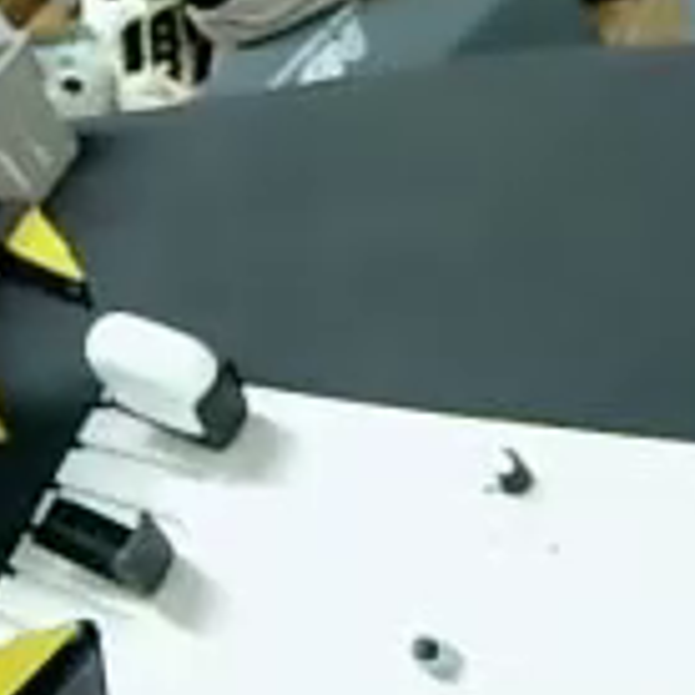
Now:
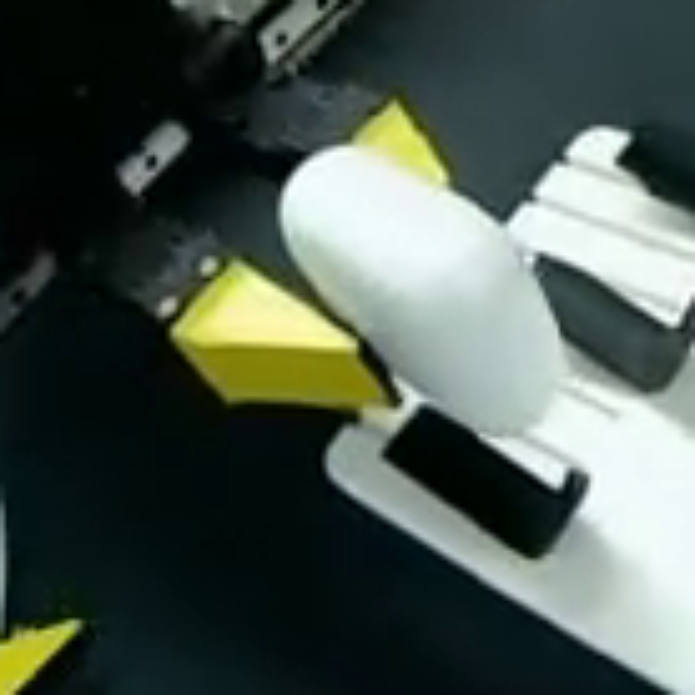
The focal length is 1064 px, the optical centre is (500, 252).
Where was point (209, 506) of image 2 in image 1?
out of view
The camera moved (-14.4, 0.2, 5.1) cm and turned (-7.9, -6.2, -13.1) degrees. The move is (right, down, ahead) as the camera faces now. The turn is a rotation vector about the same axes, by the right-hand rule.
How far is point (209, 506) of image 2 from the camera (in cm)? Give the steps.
Match in image 1: out of view, so can't triangulate
Depth by eye ≈ 34.7 cm
